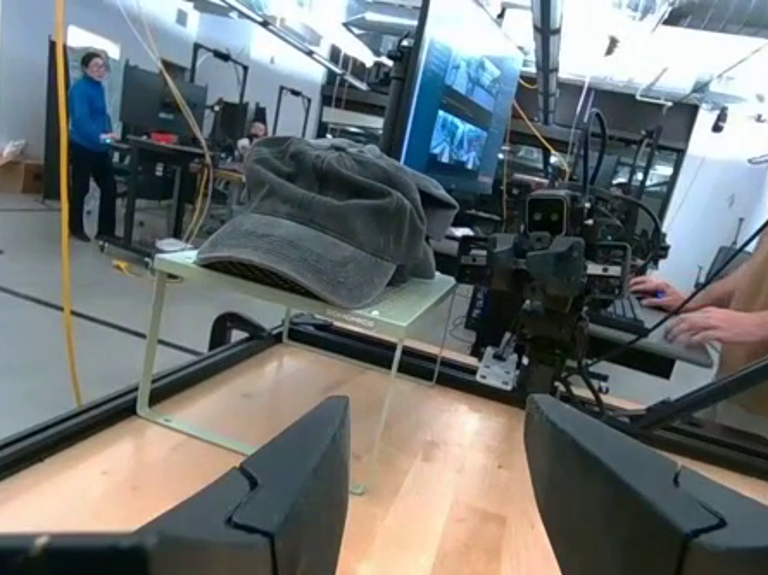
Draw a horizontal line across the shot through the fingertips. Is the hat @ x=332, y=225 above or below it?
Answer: above
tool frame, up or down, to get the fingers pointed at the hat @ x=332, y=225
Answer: down
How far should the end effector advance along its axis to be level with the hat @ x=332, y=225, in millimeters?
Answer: 381 millimeters
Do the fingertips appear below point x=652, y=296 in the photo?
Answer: yes
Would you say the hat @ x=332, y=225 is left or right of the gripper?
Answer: left
